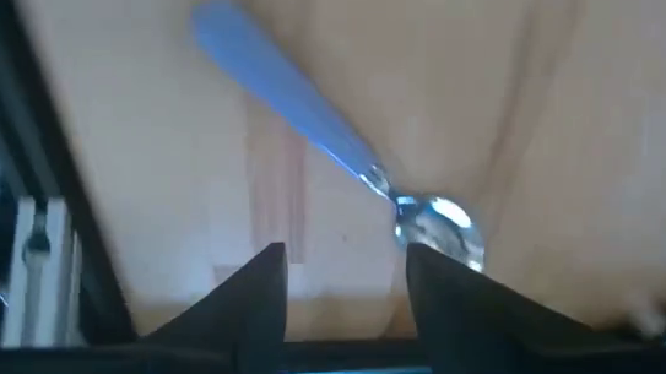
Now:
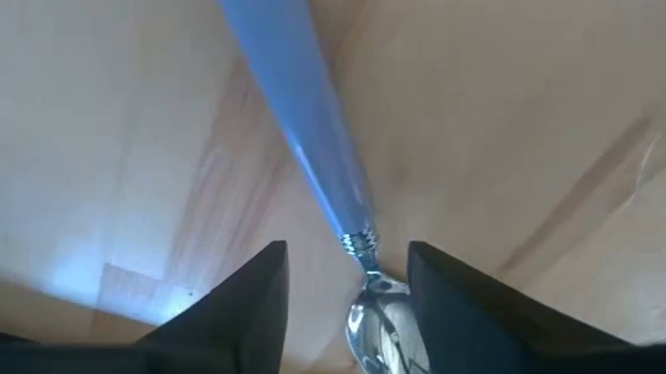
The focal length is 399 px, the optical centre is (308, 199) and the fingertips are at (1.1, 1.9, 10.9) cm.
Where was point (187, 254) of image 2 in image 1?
[264, 236]
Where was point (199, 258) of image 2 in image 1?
[273, 236]
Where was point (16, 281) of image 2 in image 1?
[161, 301]
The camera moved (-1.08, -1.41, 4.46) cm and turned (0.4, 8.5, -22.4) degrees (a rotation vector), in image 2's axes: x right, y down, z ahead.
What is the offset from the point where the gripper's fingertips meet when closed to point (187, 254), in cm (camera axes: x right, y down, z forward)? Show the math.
Match in image 1: (264, 236)
Lens distortion: small
Corrected for the turn = (264, 236) rotated by (-0.4, -8.5, 22.4) degrees = (192, 208)
Disparity in y = 208 − 254 = -46 px
Pixels from centre = 208 − 199 = 9 px
Depth = (focal length × move down − pixels from centre × move ahead) ÷ disparity = (399 × (-1.41) − 9 × 4.46) ÷ (-46) = (-562.59 − 40.14) ÷ (-46) = -602.73 ÷ (-46) = 13.1 cm
Right of the camera = (x − centre x) × depth ÷ focal length = (187 − 308) × 13.1 ÷ 399 = -4.0 cm
Down from the camera = (y − centre y) × depth ÷ focal length = (254 − 199) × 13.1 ÷ 399 = 1.8 cm
From the fingertips = (right, down, depth) − fingertips = (-4.0, 1.8, 13.1) − (1.1, 1.9, 10.9) = (-5.1, -0.1, 2.2) cm
Between the fingers? no
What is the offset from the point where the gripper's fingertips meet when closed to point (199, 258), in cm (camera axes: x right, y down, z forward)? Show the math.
Match in image 1: (273, 236)
Lens distortion: small
Corrected for the turn = (273, 236) rotated by (-0.4, -8.5, 22.4) degrees = (201, 212)
Disparity in y = 212 − 258 = -46 px
Pixels from centre = 212 − 199 = 13 px
Depth = (focal length × move down − pixels from centre × move ahead) ÷ disparity = (399 × (-1.41) − 13 × 4.46) ÷ (-46) = (-562.59 − 57.98) ÷ (-46) = -620.57 ÷ (-46) = 13.5 cm
Right of the camera = (x − centre x) × depth ÷ focal length = (199 − 308) × 13.5 ÷ 399 = -3.7 cm
Down from the camera = (y − centre y) × depth ÷ focal length = (258 − 199) × 13.5 ÷ 399 = 2.0 cm
From the fingertips = (right, down, depth) − fingertips = (-3.7, 2.0, 13.5) − (1.1, 1.9, 10.9) = (-4.8, 0.1, 2.6) cm
Between the fingers? no
